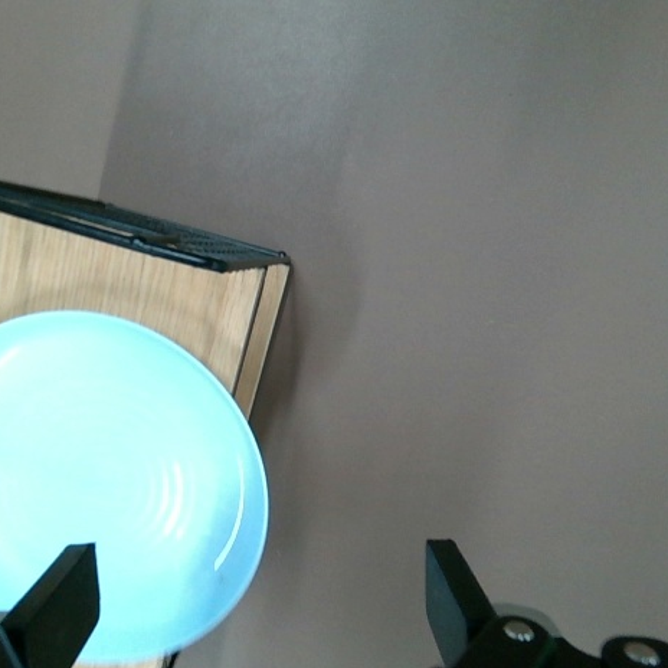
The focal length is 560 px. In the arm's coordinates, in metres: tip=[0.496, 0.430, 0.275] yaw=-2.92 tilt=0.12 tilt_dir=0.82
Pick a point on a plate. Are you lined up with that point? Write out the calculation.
Plate: at (69, 428)
Spot straight below the gripper: (316, 358)
Offset right in the image ≈ -0.114 m
Offset up in the image ≈ 0.000 m
Image right, in the arm's axes = (cos(yaw), sin(yaw)) = (cos(-2.92), sin(-2.92)) = (-0.976, -0.220)
Image up, in the arm's axes = (-sin(yaw), cos(yaw)) = (0.220, -0.976)
Move = offset right · image right + offset up · image up = -0.114 · (-0.976, -0.220) + 0.000 · (0.220, -0.976) = (0.111, 0.025) m
Goal = tip + move = (0.496, 0.430) + (0.111, 0.025) = (0.607, 0.455) m
Distance to move = √(0.111² + 0.025²) = 0.114 m
Lined up (within 0.02 m)? 0.114 ≥ 0.02, so no
